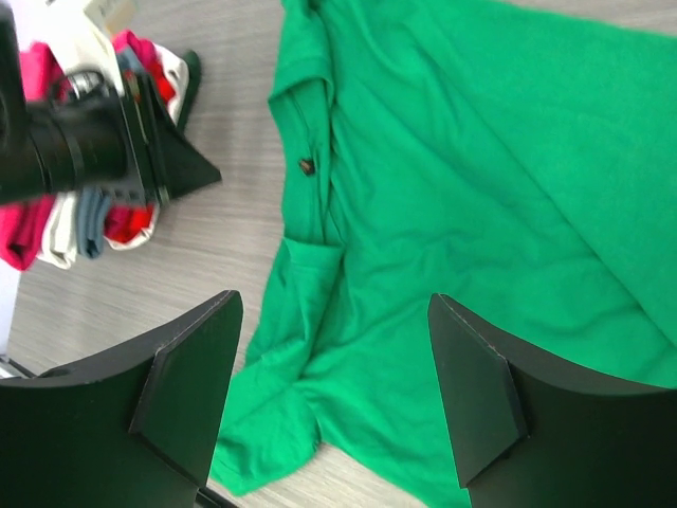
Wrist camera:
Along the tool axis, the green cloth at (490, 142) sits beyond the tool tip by 7 inches.
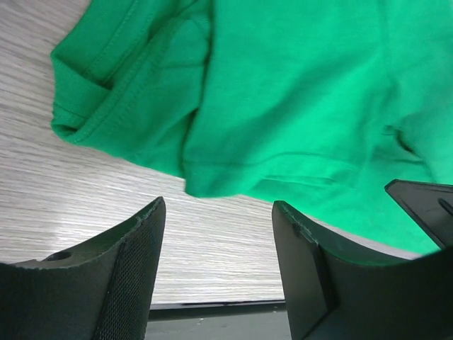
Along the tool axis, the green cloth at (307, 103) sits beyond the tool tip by 3 inches.
